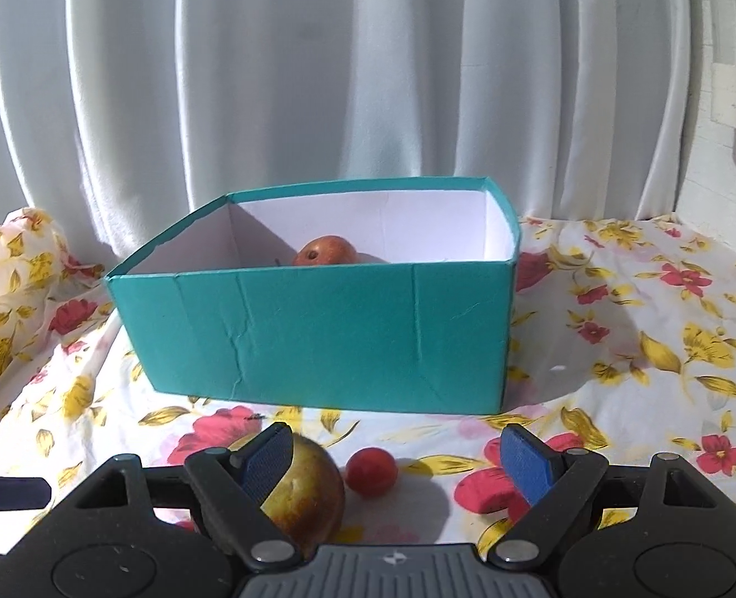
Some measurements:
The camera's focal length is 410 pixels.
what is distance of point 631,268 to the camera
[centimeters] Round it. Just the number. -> 41
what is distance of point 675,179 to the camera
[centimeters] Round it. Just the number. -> 51
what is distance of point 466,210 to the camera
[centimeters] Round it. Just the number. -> 39
